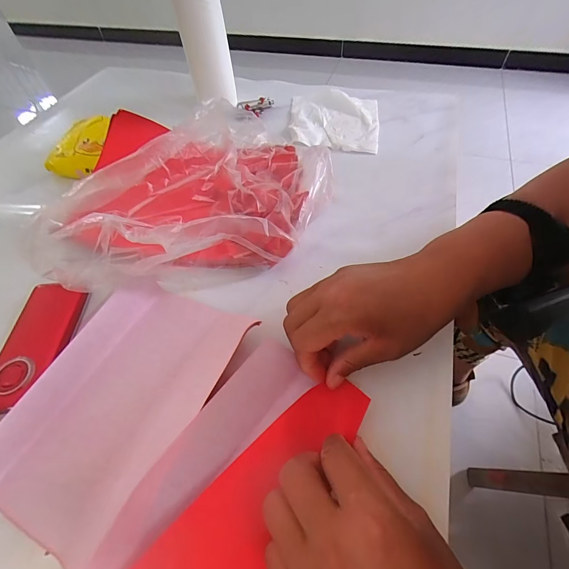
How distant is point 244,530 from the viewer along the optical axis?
0.200m

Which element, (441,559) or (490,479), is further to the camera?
(490,479)

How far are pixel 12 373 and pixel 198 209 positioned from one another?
0.214 metres

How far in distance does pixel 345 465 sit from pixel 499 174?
106.1 centimetres

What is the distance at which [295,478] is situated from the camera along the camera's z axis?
182 mm

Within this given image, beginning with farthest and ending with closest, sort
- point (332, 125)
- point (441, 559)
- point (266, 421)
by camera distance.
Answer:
point (332, 125) → point (266, 421) → point (441, 559)

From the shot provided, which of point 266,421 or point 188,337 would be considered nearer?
point 266,421

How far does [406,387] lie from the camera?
0.262 m

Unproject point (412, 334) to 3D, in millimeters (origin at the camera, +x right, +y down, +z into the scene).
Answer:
(89, 35, 224)

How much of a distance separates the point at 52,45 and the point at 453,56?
6.887 ft

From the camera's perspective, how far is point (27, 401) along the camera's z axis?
237 mm

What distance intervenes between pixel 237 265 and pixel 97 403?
0.549 ft

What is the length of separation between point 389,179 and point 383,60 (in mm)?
938

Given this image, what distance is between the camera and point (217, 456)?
213mm

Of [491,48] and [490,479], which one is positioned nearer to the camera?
[490,479]

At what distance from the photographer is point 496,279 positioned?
0.232 m

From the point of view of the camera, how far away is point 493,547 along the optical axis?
0.533m

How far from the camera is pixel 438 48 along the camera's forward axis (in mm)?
988

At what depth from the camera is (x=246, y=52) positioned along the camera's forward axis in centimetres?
118.7

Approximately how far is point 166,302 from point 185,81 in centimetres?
49.0

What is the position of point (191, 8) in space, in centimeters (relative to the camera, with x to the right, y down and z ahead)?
(-11.9, -35.4, 41.3)

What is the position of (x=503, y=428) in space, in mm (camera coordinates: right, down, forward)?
(430, 282, 632)

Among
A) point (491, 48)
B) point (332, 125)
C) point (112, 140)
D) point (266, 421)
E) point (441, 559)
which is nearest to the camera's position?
point (441, 559)
